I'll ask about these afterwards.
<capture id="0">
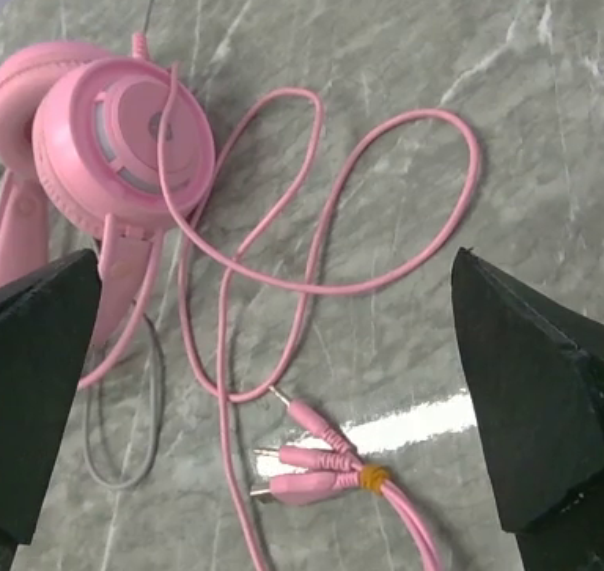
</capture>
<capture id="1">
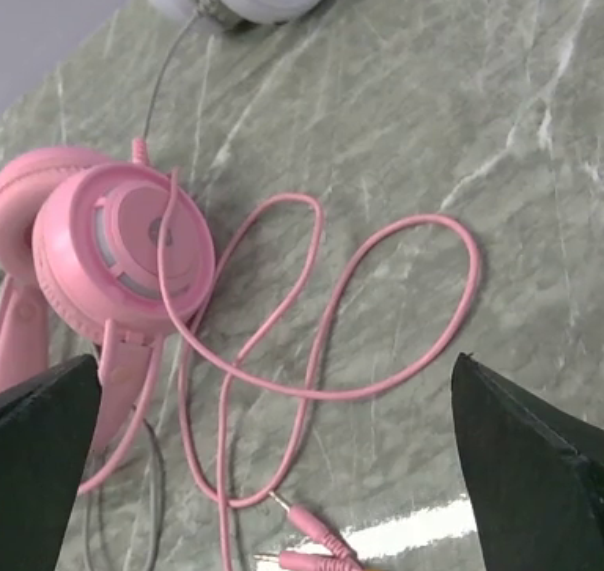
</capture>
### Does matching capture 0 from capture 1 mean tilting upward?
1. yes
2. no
2

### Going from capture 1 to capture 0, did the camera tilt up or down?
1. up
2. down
2

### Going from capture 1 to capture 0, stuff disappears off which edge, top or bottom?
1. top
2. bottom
1

